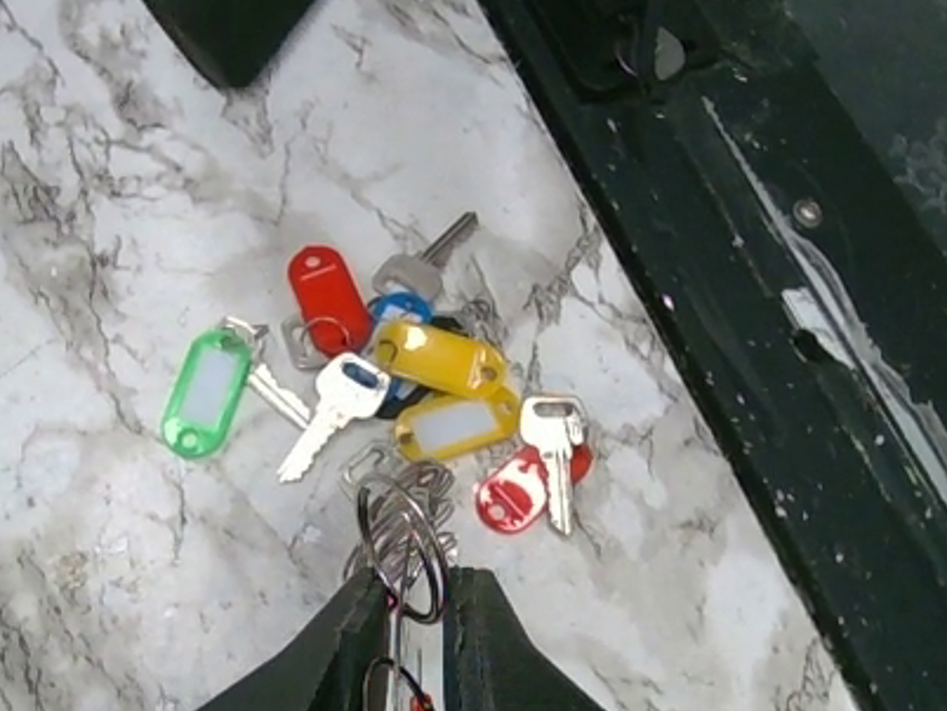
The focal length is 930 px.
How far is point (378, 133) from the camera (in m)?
0.376
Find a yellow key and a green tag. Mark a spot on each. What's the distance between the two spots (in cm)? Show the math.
Yellow key: pixel (453, 363), depth ≈ 33.3 cm
Green tag: pixel (213, 375), depth ≈ 33.0 cm
Offset across the image ≈ 8.6 cm
Depth offset = 33.3 − 33.0 = 0.3 cm
Straight-line distance = √(offset across the image² + depth offset²) = √(8.6² + 0.3²) = 8.6 cm
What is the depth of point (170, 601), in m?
0.305
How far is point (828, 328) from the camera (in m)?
0.365
